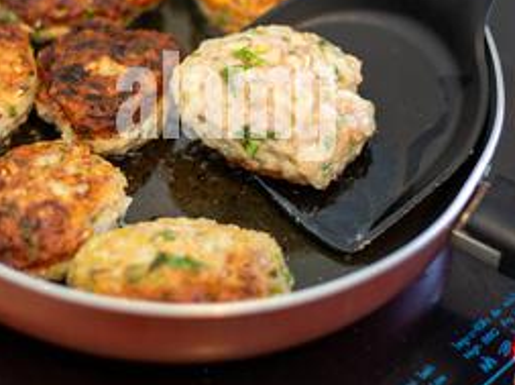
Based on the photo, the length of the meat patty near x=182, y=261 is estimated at 8.1 centimetres.
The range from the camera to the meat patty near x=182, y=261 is 56.4 centimetres.
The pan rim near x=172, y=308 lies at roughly 52.3 centimetres from the camera.
